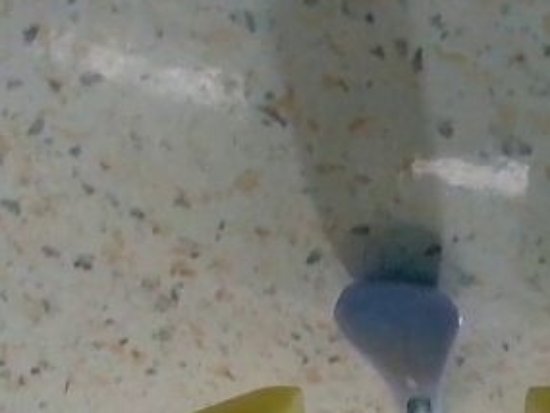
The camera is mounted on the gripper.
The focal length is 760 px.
Tell me how far it is between the surface at (93, 184) and the surface at (547, 396).
Answer:
roughly 6.4 centimeters
Which object lies further away from the lens, the surface at (93, 184) or the surface at (547, 396)?
Answer:
the surface at (93, 184)
Distance, the surface at (425, 298) to the surface at (425, 234)?
Answer:
roughly 0.8 centimeters
